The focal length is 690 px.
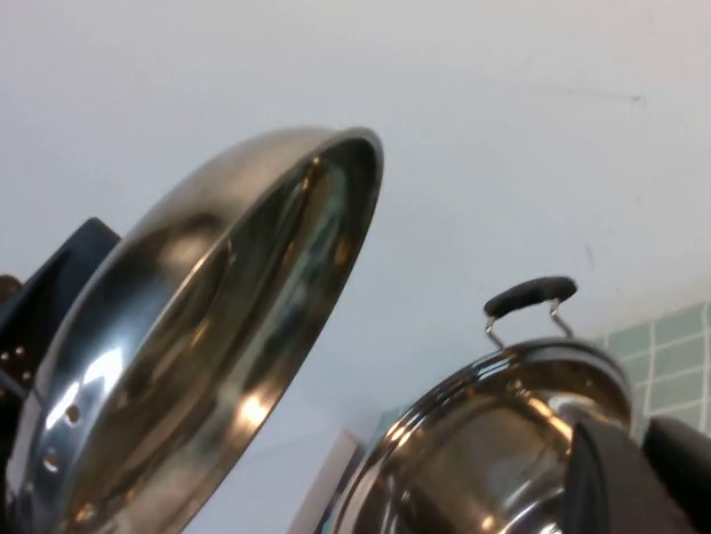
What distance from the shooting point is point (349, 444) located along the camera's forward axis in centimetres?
85.6

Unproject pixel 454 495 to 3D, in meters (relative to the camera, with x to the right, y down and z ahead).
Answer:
(0.073, 0.170, 0.514)

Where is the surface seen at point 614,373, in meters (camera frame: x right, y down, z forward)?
(0.153, 0.063, 0.412)

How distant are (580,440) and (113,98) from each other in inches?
27.89

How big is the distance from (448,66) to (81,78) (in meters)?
0.384

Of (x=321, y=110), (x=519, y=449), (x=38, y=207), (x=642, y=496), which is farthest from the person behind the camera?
(x=38, y=207)

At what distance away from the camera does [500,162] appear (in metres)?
0.621

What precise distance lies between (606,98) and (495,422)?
0.265m

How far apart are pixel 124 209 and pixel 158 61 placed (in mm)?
217

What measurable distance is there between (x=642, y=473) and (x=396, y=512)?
1.400 feet

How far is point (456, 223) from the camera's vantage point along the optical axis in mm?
680

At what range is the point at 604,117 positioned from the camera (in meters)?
0.559

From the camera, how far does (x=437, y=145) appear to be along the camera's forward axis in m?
0.636

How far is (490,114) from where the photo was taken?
23.46 inches

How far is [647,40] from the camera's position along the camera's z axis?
1.676 ft

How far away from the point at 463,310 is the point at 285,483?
0.333 metres

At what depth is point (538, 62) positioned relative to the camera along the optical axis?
551 millimetres

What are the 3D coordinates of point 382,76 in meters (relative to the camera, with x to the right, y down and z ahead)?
(0.024, -0.167, 0.614)

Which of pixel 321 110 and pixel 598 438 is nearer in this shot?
pixel 598 438

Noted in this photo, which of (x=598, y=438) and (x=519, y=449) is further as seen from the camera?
(x=519, y=449)

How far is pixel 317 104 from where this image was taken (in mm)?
657

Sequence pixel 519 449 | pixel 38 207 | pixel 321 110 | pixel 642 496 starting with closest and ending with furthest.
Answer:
pixel 642 496
pixel 519 449
pixel 321 110
pixel 38 207

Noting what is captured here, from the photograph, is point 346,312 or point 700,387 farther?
point 346,312
